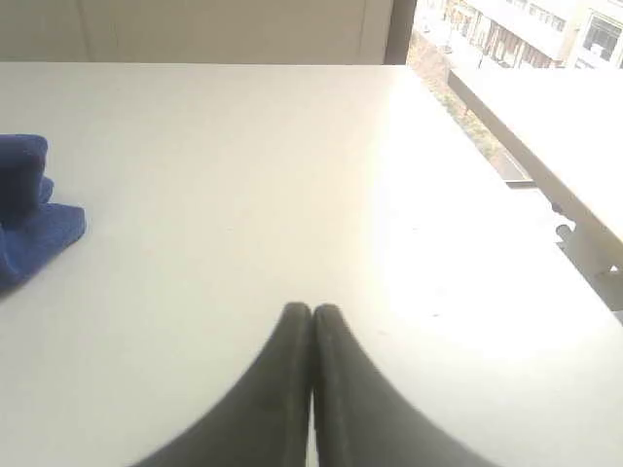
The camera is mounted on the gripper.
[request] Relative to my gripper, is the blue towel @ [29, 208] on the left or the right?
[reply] left
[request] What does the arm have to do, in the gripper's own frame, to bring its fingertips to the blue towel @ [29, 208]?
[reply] Left by 7.7 inches, down by 1.8 inches, forward by 8.8 inches
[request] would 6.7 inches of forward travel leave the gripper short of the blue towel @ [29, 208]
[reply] Yes
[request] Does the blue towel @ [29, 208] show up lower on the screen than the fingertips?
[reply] No
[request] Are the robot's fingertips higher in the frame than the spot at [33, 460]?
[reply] Yes
